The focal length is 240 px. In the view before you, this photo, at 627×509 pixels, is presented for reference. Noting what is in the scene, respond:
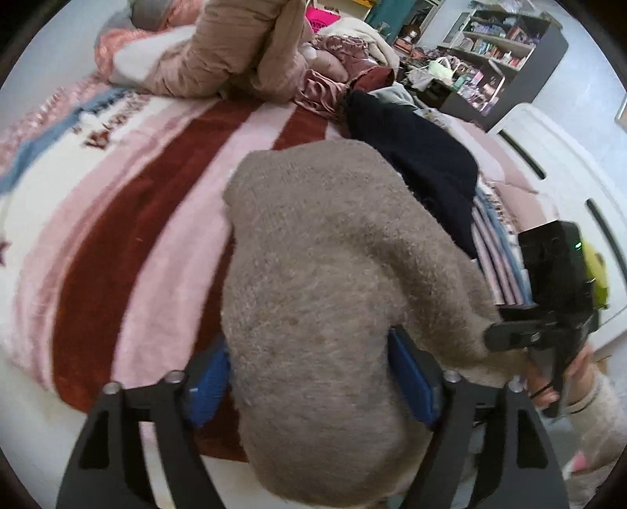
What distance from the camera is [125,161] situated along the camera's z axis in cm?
19.3

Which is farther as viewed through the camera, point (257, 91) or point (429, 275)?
point (257, 91)

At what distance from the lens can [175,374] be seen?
0.233 feet

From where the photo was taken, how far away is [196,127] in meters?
0.265

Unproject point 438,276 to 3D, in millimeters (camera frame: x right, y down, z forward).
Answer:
(64, 7, 111)

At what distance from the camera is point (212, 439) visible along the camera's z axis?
11.5 cm

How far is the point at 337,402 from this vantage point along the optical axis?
8.5 centimetres

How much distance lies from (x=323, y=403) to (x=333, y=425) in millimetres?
11

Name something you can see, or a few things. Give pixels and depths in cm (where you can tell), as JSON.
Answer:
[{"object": "striped blanket", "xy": [129, 219], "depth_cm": 16.6}, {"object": "folded taupe knit sweater", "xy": [321, 297], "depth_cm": 10.5}, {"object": "dark navy garment", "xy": [415, 156], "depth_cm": 32.7}, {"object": "white headboard", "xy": [556, 156]}]

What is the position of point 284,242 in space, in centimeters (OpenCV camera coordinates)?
(-1.4, -1.1, 12.3)

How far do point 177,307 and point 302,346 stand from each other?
0.359ft

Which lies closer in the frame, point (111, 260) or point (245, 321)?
point (245, 321)

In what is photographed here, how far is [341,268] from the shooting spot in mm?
114

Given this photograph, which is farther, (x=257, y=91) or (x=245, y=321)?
(x=257, y=91)

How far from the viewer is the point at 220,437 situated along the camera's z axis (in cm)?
11.9

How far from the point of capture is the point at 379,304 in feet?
0.365

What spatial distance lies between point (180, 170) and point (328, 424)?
260 mm

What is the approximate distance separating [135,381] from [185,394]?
9.6 centimetres
